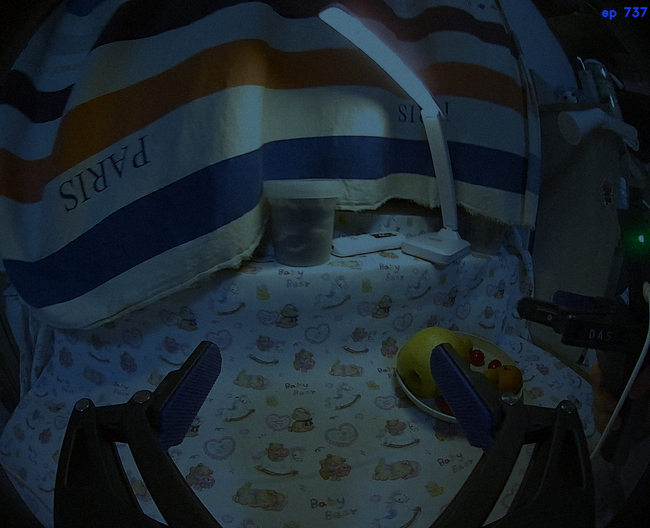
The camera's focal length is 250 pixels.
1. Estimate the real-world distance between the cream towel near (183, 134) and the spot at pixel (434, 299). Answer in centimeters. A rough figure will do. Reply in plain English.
The vector from the cream towel near (183, 134) to the spot at pixel (434, 299) has a length of 40 centimetres.
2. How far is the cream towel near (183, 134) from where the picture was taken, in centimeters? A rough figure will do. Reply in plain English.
The photo places the cream towel near (183, 134) at a depth of 19 centimetres.
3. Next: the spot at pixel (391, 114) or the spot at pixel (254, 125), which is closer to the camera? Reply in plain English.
The nearer to the camera, of the spot at pixel (391, 114) and the spot at pixel (254, 125), is the spot at pixel (254, 125).
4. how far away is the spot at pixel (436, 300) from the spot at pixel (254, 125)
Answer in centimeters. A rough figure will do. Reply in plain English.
Measured point to point, the spot at pixel (254, 125) and the spot at pixel (436, 300) are 36 centimetres apart.
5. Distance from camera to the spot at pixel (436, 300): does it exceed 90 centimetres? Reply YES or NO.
NO
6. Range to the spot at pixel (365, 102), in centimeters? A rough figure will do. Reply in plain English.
The spot at pixel (365, 102) appears at a camera distance of 29 centimetres.
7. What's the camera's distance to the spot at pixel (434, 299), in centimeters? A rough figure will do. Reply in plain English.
The spot at pixel (434, 299) appears at a camera distance of 36 centimetres.
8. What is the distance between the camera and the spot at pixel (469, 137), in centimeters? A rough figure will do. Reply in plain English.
The depth at the spot at pixel (469, 137) is 29 centimetres.
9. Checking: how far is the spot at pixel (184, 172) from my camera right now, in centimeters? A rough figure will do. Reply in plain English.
Seen from the camera, the spot at pixel (184, 172) lies at a depth of 21 centimetres.
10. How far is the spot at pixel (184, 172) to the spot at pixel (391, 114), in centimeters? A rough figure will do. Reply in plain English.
Between the spot at pixel (184, 172) and the spot at pixel (391, 114), the distance is 31 centimetres.
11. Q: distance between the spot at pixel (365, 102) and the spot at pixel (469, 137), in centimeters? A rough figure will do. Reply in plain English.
The estimated distance from the spot at pixel (469, 137) to the spot at pixel (365, 102) is 17 centimetres.
